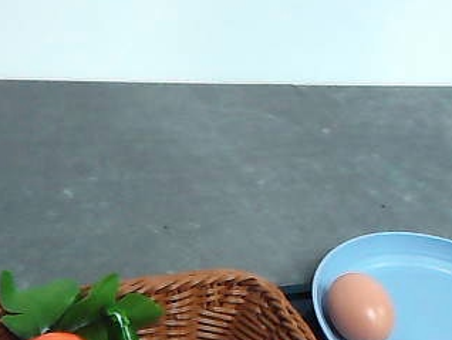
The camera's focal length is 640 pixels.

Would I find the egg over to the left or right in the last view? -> right
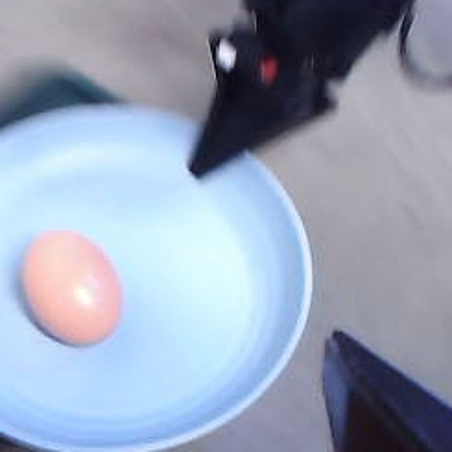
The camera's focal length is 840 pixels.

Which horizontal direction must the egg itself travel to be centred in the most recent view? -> right
